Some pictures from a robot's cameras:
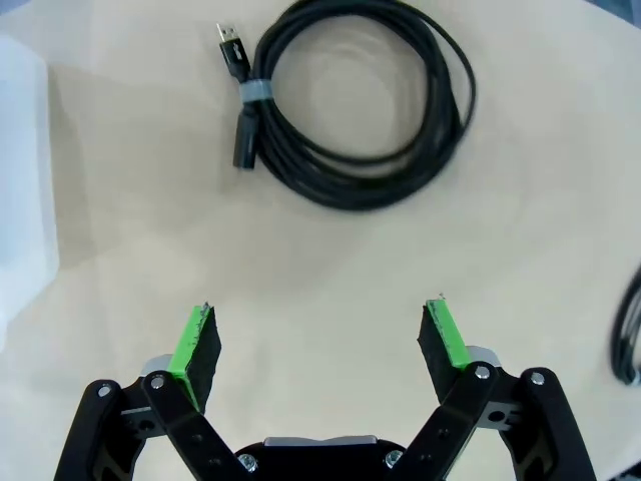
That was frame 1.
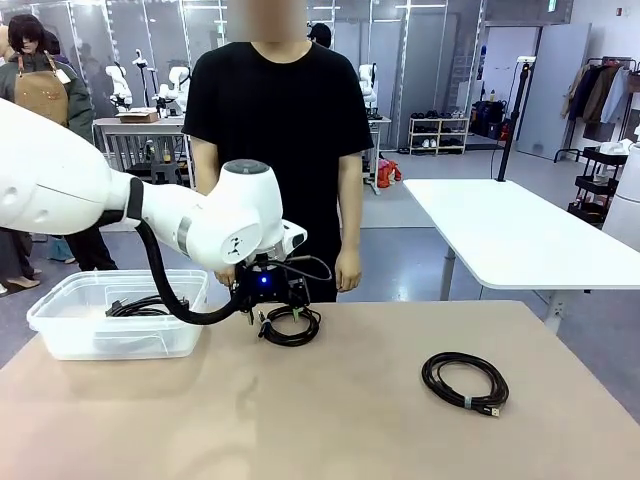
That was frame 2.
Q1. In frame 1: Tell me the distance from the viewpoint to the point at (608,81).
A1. ~21.4 cm

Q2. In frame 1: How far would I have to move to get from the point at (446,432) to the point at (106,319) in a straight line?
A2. ~24.7 cm

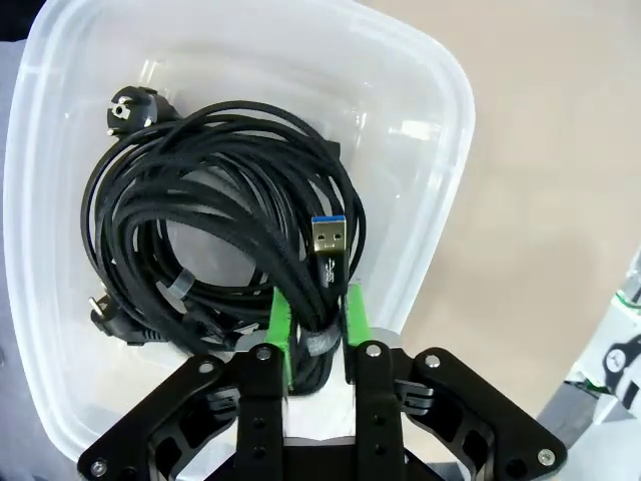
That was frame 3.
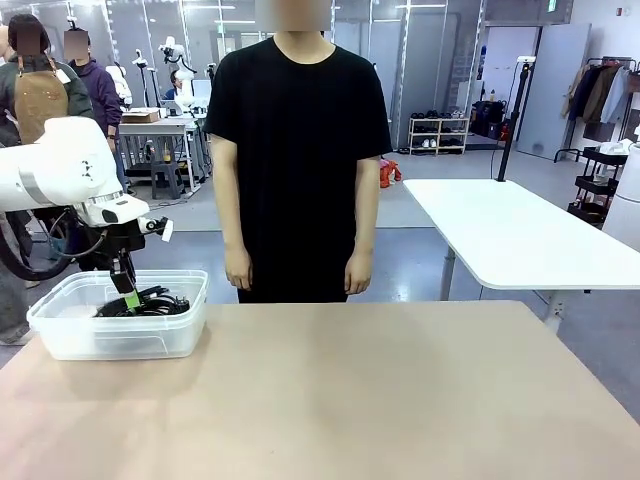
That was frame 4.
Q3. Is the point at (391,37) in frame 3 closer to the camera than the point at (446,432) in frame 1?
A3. No

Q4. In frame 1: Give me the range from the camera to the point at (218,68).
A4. ~20.3 cm

